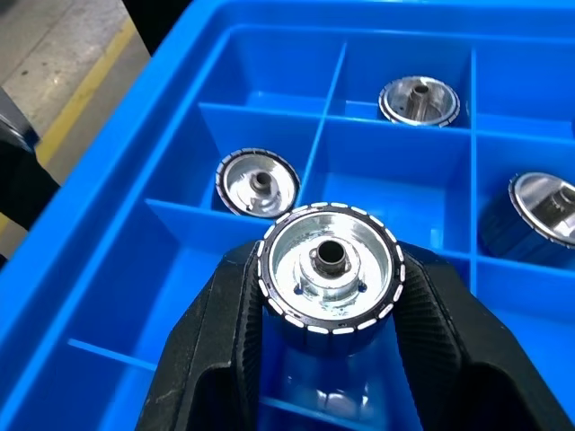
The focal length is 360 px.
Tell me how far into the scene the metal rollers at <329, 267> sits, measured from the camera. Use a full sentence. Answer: The depth of the metal rollers at <329, 267> is 0.079 m.
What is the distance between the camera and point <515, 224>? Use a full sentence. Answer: The photo places point <515, 224> at a depth of 0.118 m.
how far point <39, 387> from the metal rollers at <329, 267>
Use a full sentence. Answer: The distance of point <39, 387> from the metal rollers at <329, 267> is about 0.082 m.
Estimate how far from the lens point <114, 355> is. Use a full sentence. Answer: The photo places point <114, 355> at a depth of 0.096 m.
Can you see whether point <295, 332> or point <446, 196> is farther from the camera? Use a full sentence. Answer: Out of point <295, 332> and point <446, 196>, the one further from the camera is point <446, 196>.
